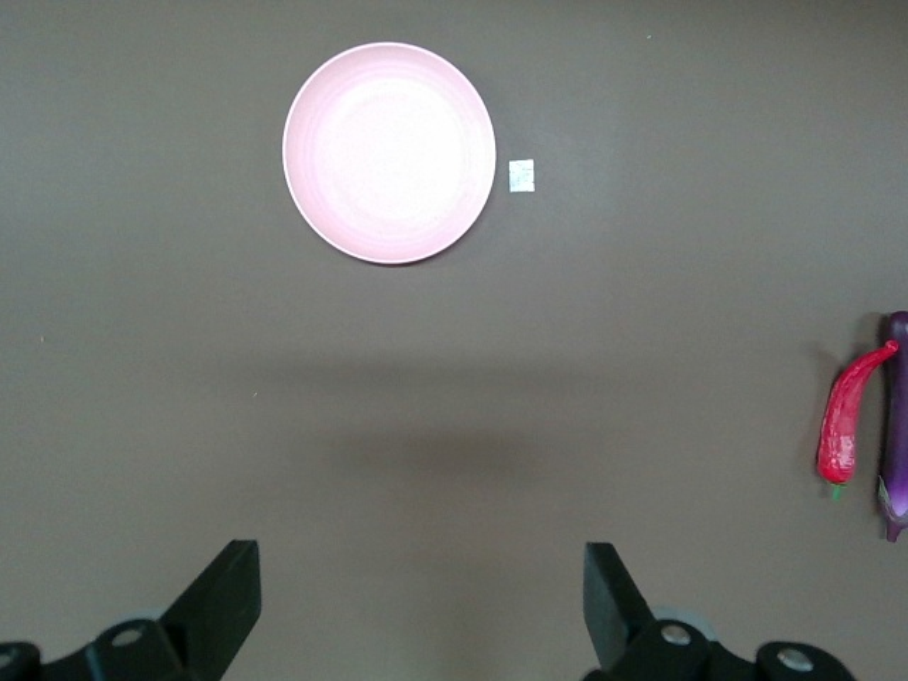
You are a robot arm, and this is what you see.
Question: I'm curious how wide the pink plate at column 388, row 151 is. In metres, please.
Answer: Somewhere near 0.198 m.

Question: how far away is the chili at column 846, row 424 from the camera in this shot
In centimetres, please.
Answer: That's 56.2 cm.

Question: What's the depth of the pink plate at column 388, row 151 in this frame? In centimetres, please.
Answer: Roughly 52.6 cm.

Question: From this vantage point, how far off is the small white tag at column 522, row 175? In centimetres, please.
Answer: Roughly 53.7 cm from the viewpoint.

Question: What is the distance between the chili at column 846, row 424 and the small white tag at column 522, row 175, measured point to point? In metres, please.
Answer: Estimated: 0.419 m.

